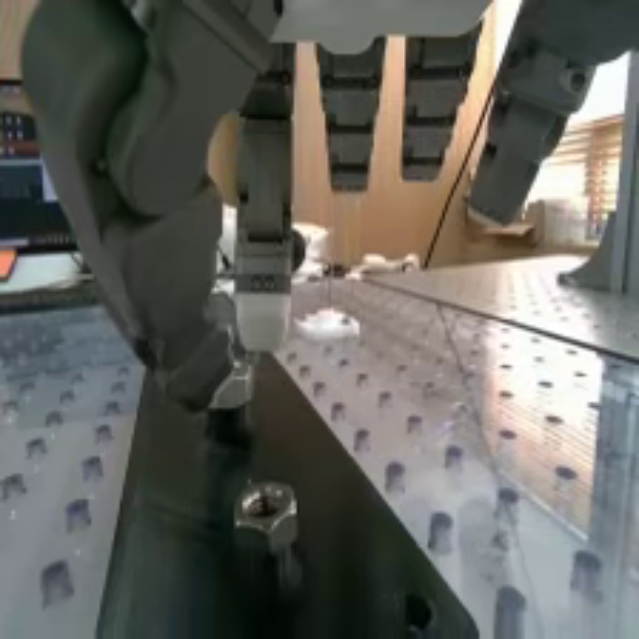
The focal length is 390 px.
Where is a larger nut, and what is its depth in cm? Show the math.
Pixel: (263, 514)
Endpoints: (235, 517), (295, 517)
Apparent size = 295 − 235 = 60 px
Physical size ≈ 1.2 cm
Depth = focal length × physical size ÷ apparent size = 390 × 1.2 ÷ 60 = 7.8 cm
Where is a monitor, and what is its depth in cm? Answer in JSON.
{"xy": [32, 215], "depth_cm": 95.0}
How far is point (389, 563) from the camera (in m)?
0.088
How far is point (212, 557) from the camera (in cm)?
9.2
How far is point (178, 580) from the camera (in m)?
0.086
